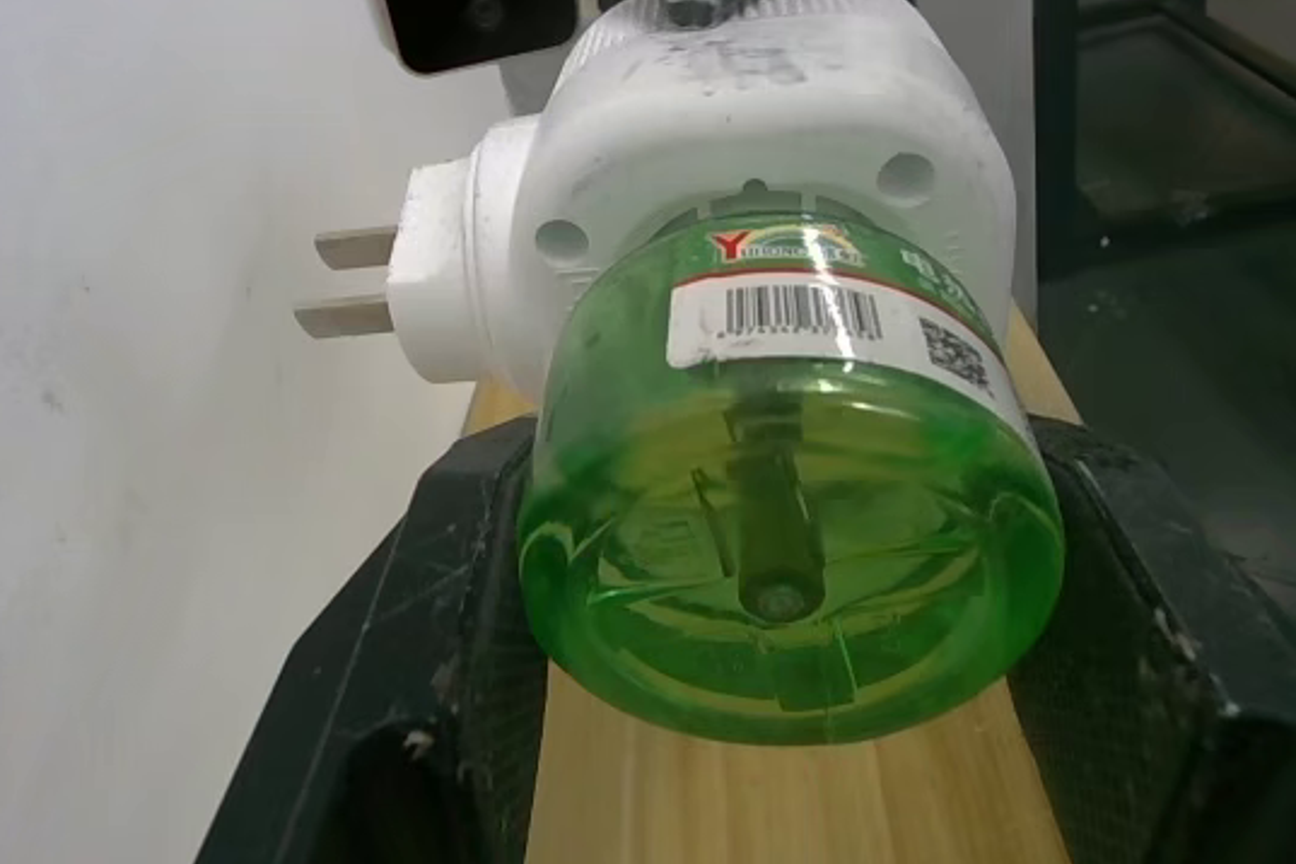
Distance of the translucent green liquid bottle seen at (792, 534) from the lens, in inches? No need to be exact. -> 3in
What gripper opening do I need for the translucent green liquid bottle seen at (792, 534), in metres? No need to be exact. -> 0.04m
